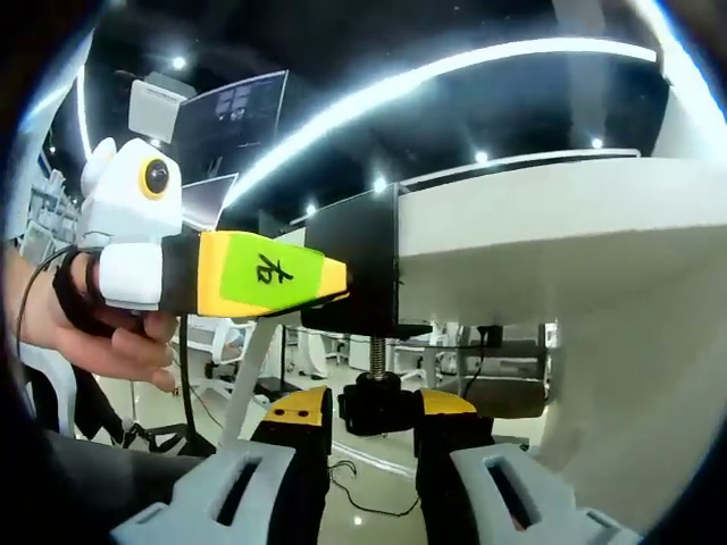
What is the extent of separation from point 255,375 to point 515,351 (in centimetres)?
114.7

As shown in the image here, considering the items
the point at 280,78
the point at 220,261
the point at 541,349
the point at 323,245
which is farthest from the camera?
the point at 541,349

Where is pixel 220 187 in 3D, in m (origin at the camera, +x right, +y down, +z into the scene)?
(-0.563, -0.313, 0.704)

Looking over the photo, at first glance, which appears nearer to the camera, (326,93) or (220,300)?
(220,300)

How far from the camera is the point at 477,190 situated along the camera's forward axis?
67mm

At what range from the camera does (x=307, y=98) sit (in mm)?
2168

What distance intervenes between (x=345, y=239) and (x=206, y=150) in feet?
3.42

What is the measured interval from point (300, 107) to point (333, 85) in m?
0.52

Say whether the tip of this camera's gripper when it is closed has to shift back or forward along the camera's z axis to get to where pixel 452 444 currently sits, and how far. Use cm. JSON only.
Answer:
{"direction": "back", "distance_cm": 7.0}

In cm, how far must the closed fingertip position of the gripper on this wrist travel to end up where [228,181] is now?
89.3

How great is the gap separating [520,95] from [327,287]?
304.0 centimetres

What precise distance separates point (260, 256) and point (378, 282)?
1.54 inches

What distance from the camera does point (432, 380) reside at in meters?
1.00

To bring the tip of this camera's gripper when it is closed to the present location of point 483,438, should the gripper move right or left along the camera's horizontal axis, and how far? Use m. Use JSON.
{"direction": "right", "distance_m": 0.023}

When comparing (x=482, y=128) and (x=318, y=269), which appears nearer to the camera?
(x=318, y=269)

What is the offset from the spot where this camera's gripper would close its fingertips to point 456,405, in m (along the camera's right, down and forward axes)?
(0.020, -0.003, -0.047)

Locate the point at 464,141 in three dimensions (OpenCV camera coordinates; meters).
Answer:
(1.159, -1.732, 2.645)

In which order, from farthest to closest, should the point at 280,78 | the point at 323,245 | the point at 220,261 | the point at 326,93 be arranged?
the point at 326,93, the point at 280,78, the point at 323,245, the point at 220,261

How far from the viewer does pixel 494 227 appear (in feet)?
0.20

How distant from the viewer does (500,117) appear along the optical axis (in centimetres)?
213.0

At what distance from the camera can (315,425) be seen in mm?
72

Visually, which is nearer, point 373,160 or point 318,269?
point 318,269

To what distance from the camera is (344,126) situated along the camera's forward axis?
8.623 feet

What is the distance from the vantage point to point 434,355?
1.02m

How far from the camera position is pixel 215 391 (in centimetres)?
121.8

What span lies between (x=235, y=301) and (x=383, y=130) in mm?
3177

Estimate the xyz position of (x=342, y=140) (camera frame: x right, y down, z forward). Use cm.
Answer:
(-44.3, -180.6, 287.1)
